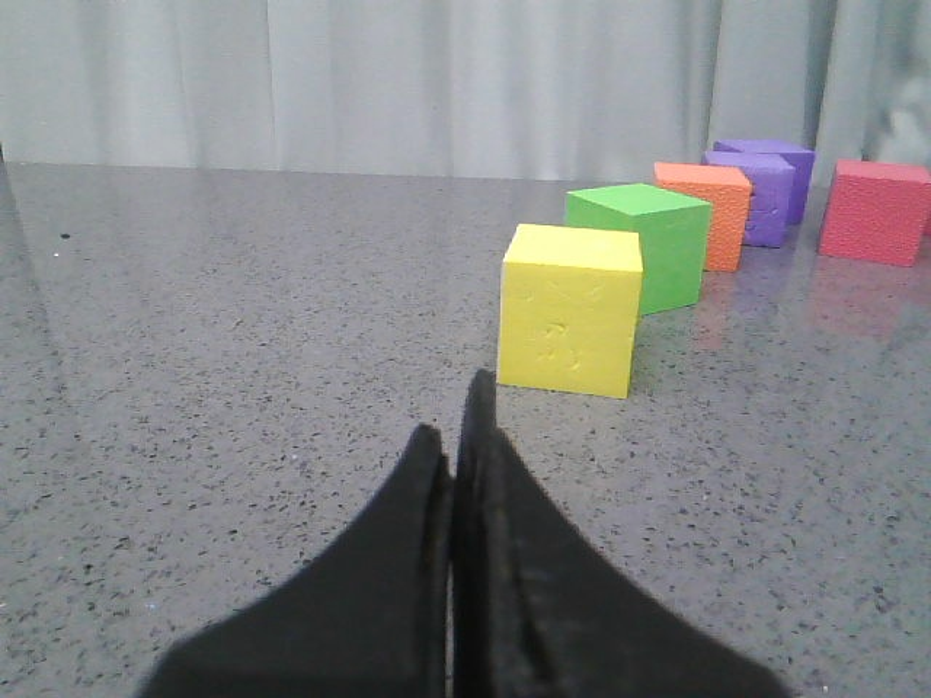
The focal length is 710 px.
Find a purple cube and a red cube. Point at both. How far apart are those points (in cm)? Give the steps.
Purple cube: at (764, 183), depth: about 52.3 cm
Red cube: at (873, 211), depth: about 50.2 cm
Difference across the image: about 7.1 cm
Depth difference = 52.3 - 50.2 = 2.1 cm
Distance = sqrt(difference across the image^2 + depth difference^2) = sqrt(7.1^2 + 2.1^2) = 7.4 cm
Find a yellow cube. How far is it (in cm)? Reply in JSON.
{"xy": [568, 309], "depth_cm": 31.2}
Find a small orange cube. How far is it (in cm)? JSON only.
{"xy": [709, 214], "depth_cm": 41.3}
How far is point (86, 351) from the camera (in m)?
0.358
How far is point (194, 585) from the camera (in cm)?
21.5
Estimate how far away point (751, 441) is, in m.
0.294
